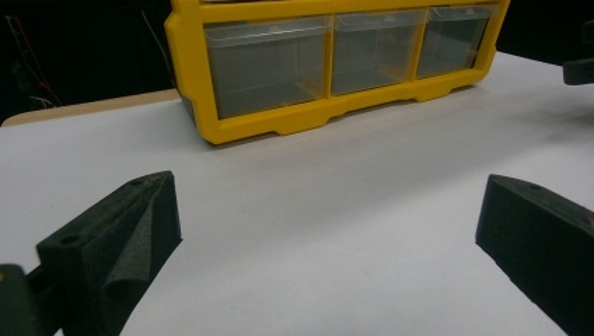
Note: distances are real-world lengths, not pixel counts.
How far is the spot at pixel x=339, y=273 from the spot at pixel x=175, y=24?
20.5 cm.
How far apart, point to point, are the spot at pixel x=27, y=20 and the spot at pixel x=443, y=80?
143.1 cm.
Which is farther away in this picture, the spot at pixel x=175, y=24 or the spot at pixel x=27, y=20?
The spot at pixel x=27, y=20.
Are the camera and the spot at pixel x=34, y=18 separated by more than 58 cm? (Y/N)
Y.
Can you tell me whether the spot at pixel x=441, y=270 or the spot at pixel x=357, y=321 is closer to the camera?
The spot at pixel x=357, y=321.
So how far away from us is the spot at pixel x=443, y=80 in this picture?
38.1 cm.
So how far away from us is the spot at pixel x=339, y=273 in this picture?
17.3 cm.
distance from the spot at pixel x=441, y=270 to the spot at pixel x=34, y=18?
151.7 cm.
